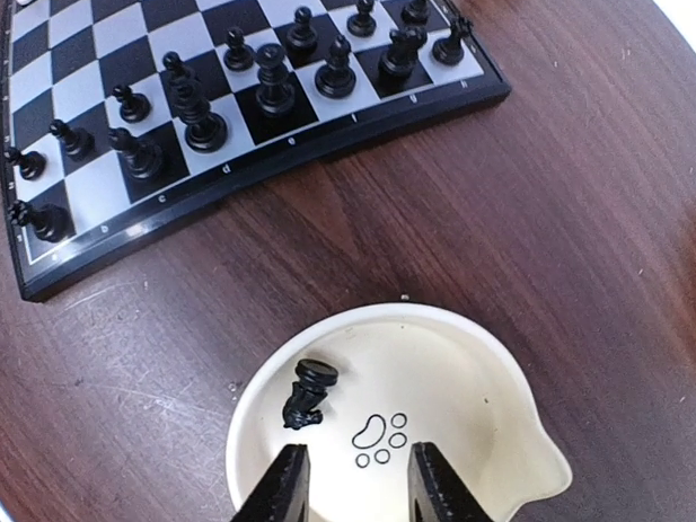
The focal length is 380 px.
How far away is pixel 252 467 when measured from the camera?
0.446ft

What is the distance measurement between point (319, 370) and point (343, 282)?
45 millimetres

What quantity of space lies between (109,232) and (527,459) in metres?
0.214

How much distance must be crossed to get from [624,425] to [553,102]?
21.1 centimetres

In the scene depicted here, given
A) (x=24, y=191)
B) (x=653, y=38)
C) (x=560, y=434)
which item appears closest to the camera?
(x=24, y=191)

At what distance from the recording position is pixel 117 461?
150 millimetres

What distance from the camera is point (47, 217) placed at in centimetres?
13.9

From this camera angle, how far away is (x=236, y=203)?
17.5cm

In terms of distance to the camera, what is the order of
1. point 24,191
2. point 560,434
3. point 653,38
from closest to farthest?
point 24,191 → point 560,434 → point 653,38

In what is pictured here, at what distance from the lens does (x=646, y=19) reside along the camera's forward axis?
0.240 meters

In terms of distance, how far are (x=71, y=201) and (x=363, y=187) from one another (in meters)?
0.144

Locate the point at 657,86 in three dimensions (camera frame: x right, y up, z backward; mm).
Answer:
(260, 147, -225)

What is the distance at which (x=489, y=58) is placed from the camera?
0.183 m

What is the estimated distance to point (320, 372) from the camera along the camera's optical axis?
0.480 ft

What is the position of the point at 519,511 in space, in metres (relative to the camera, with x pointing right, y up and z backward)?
(0.096, -0.141, -0.169)

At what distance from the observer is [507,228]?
0.188m

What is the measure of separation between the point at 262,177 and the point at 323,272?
0.166ft

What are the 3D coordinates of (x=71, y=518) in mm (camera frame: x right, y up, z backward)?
(-154, -143, -140)

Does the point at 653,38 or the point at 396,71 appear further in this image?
the point at 653,38

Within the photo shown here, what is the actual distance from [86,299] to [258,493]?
148mm

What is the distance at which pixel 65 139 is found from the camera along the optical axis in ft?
0.467

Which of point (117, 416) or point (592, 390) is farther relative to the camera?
point (592, 390)
